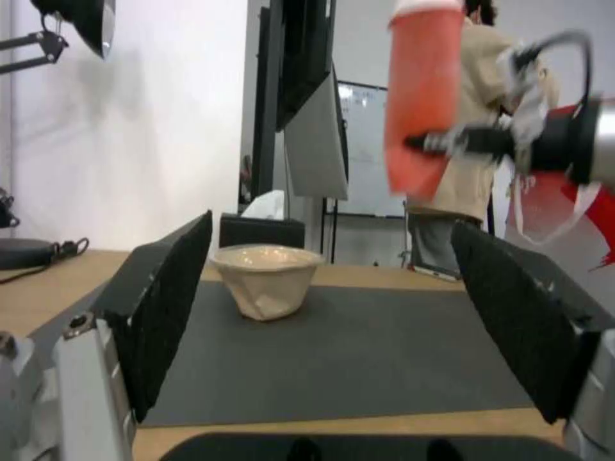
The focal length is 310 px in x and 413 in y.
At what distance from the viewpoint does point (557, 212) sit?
474 mm

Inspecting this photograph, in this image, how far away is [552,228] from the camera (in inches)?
18.86

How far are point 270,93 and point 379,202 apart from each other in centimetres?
230.0

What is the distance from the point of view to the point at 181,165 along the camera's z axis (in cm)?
82.6

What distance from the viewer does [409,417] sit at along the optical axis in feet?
0.945

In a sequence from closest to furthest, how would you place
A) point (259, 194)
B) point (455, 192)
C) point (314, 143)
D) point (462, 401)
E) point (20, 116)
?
point (462, 401) → point (20, 116) → point (259, 194) → point (455, 192) → point (314, 143)

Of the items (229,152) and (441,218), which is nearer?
(229,152)

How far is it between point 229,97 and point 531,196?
70.6 centimetres

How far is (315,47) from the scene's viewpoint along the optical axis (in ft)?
2.773

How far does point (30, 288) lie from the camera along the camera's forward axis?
47.6 centimetres

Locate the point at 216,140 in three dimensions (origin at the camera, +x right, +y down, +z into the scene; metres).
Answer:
(-0.241, -0.184, 0.840)

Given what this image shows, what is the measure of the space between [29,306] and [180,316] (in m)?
0.456

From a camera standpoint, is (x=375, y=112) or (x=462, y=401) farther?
(x=375, y=112)

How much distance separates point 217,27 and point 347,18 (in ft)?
7.840

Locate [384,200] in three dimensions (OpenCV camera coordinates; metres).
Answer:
(0.787, -0.231, 3.121)

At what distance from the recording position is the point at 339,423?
0.272 metres

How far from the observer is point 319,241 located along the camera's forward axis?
10.067 ft

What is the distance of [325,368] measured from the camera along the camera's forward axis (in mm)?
352

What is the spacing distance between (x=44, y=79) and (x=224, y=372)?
2.600 ft

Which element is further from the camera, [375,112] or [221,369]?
[375,112]

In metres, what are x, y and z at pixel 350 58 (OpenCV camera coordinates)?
(0.409, -1.206, 2.887)

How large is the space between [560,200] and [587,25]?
4194 millimetres

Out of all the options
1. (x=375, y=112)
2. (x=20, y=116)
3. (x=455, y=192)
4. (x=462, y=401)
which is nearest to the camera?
(x=462, y=401)
